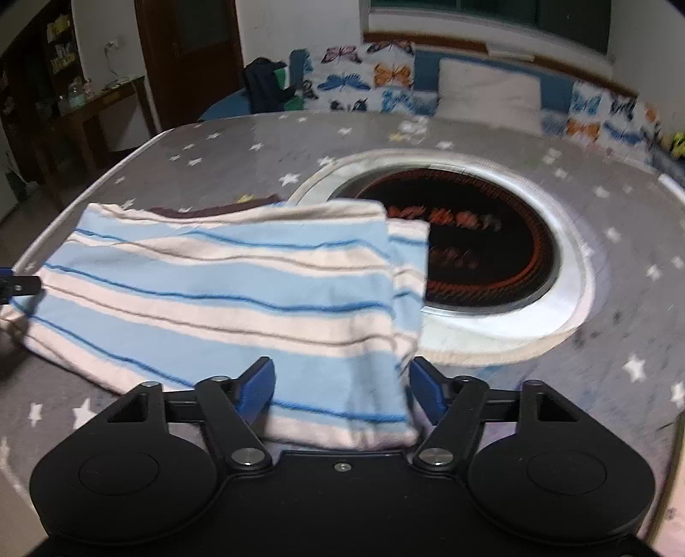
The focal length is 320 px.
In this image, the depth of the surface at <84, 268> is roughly 24 cm.
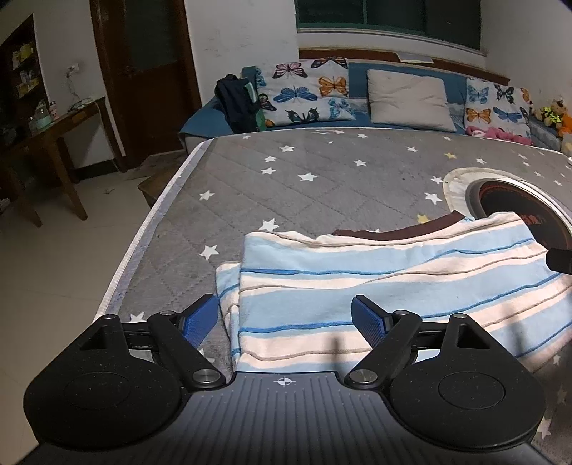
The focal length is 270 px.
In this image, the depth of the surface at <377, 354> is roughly 7 cm.
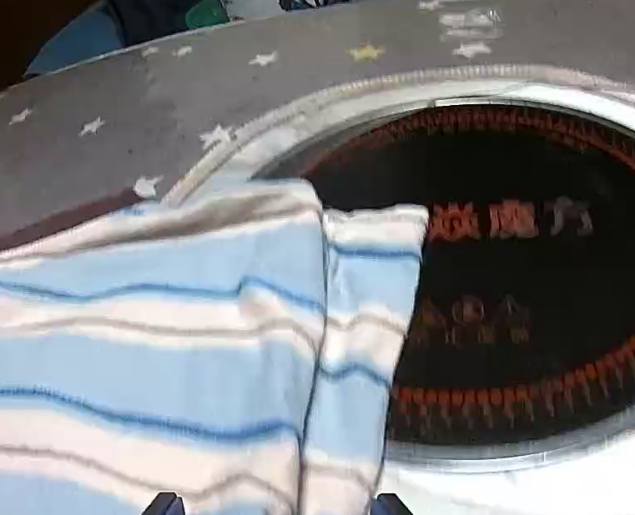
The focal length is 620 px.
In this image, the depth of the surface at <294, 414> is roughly 18 cm.
